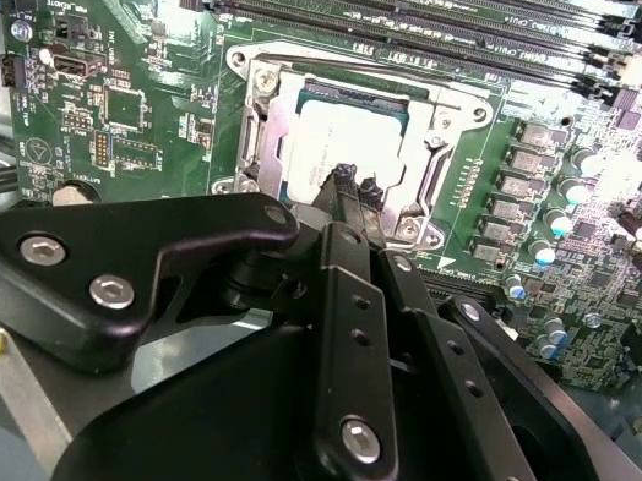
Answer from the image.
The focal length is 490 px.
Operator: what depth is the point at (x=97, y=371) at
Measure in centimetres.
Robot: Roughly 7.1 centimetres
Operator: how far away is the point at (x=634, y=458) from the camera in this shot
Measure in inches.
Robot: Roughly 7.4 inches
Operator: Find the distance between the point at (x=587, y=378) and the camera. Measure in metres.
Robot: Roughly 0.241 metres
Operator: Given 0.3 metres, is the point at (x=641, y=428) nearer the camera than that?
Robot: Yes
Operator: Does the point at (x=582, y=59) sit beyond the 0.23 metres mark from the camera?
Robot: No
